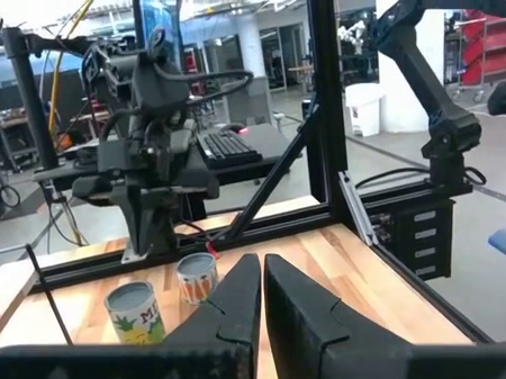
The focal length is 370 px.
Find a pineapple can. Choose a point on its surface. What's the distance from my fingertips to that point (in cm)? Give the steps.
Where the fingertips would meet: pixel (262, 269), depth: about 11.0 cm
Pineapple can: pixel (130, 304), depth: about 46.1 cm
Ahead = object depth - fingertip depth = 46.1 - 11.0 = 35.1 cm
Right of the fingertips: about -13.3 cm
Down from the fingertips: about 10.5 cm
Distance = sqrt(ahead^2 + right^2 + down^2) = sqrt(35.1^2 + (-13.3)^2 + 10.5^2) = 39.0 cm
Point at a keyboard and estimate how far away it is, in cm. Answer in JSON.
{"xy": [226, 151], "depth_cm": 110.7}
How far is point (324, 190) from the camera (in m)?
0.791
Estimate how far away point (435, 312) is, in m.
0.457
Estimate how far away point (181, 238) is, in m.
0.758
